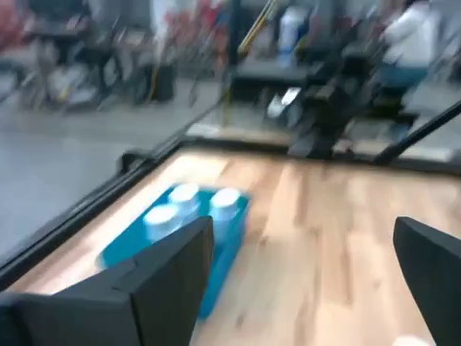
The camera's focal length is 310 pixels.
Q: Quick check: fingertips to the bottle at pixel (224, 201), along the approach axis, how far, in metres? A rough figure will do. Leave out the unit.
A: 0.31
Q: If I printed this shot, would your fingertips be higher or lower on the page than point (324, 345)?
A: higher
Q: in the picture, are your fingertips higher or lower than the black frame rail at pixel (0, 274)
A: higher
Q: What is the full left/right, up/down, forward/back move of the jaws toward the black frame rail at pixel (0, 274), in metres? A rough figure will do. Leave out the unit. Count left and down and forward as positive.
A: 0.35, 0.18, 0.21
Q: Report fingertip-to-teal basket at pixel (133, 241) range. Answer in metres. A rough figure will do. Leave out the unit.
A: 0.34
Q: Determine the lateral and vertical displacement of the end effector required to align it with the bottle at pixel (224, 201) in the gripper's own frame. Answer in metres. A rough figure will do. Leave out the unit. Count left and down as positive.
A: 0.09, 0.13
